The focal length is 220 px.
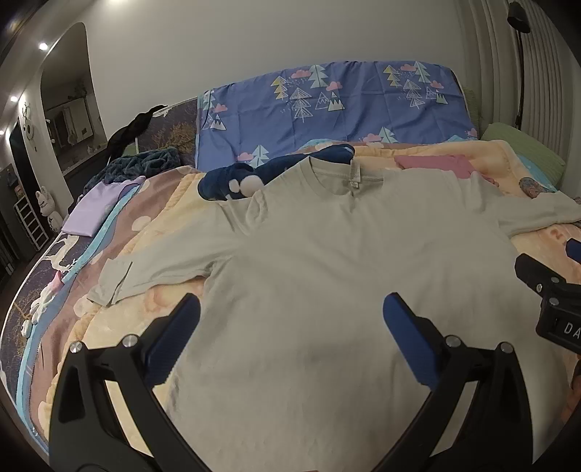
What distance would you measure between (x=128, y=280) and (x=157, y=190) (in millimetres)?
428

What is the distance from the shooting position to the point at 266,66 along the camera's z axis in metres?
0.983

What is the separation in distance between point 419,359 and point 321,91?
1147 mm

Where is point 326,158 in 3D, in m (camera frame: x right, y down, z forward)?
(0.069, -0.141, 0.414)

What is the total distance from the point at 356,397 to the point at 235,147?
1.085 meters

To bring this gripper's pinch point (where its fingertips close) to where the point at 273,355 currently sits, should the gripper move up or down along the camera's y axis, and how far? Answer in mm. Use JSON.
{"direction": "down", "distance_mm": 89}

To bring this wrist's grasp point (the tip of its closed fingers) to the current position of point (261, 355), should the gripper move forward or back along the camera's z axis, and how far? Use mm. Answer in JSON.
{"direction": "forward", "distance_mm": 65}

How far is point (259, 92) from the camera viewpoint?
3.207 ft

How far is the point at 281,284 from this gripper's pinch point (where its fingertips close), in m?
0.143

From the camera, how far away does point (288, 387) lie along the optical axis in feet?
0.547

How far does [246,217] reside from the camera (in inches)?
15.83

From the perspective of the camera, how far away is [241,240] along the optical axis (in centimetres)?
34.9

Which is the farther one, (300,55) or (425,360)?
(300,55)

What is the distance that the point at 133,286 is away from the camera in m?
0.317

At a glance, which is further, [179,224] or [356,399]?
[179,224]

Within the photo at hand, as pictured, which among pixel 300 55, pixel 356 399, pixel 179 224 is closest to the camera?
pixel 356 399

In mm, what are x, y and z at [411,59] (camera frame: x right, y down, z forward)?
(704, -1007, 874)

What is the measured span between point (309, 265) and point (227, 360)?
157mm

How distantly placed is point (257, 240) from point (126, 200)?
61.4 cm

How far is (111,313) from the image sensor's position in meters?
0.280

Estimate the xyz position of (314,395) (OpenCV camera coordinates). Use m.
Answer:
(0.020, 0.146, 0.157)

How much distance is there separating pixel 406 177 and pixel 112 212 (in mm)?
887

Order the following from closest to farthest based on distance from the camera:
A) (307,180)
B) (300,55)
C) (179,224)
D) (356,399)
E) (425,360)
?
(425,360) → (356,399) → (307,180) → (179,224) → (300,55)

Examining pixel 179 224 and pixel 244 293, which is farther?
pixel 179 224

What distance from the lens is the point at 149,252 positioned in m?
0.389

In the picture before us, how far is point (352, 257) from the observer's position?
0.288 m

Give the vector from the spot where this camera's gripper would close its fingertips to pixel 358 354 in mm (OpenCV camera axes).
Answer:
(64, 82, 50)
